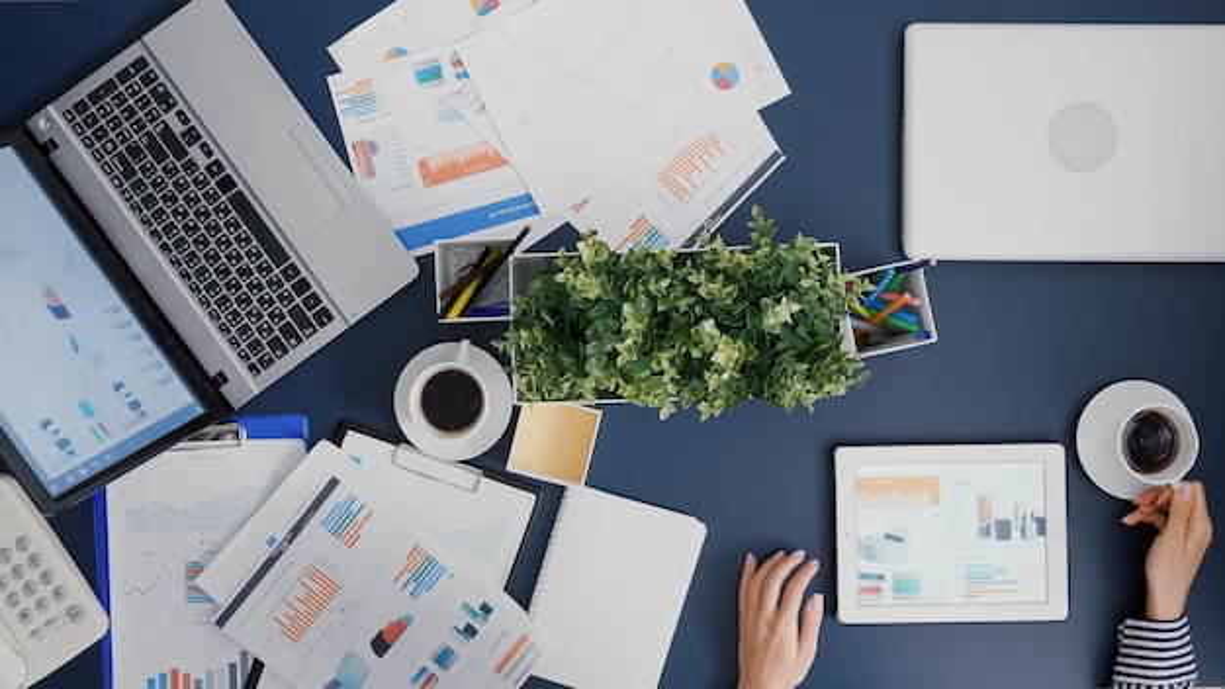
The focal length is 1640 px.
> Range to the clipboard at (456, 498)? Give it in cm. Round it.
172 cm
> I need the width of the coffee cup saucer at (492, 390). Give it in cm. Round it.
13 cm
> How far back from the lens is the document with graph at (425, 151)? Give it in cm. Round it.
172 cm
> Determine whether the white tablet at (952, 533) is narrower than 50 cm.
yep
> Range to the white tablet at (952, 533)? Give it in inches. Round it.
67 in
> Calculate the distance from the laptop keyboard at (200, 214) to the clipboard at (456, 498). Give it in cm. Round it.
40 cm
